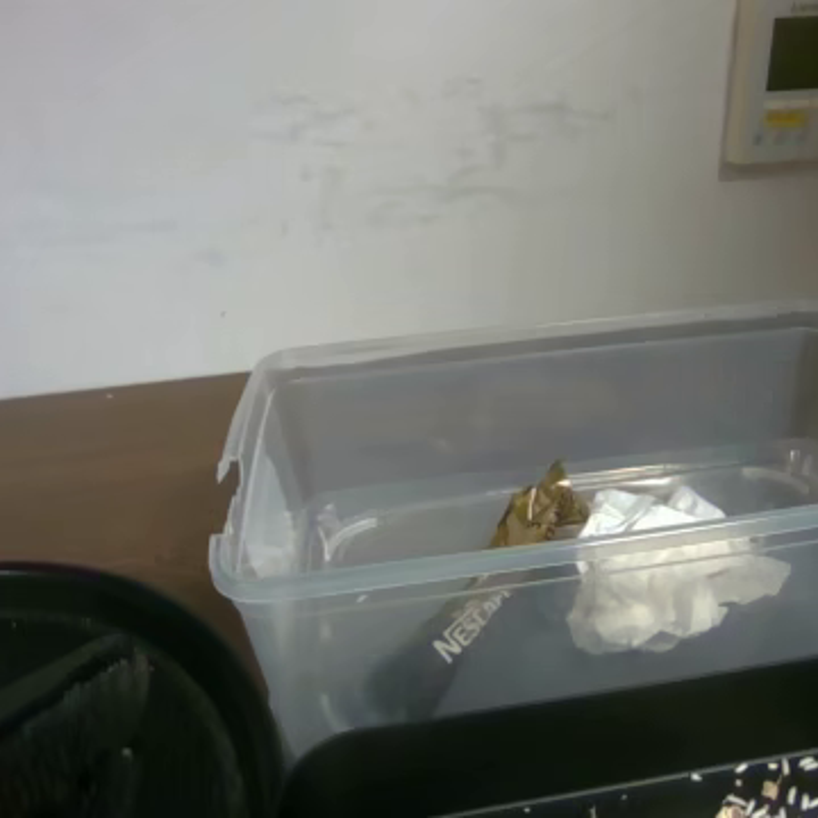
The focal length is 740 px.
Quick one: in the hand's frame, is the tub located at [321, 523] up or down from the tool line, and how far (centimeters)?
It's 15.6 cm down in the gripper's frame.
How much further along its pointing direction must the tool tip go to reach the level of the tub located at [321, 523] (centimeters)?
Roughly 27.1 cm ahead of the tips.
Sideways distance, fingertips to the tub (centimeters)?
From here, 9.6 cm to the left.
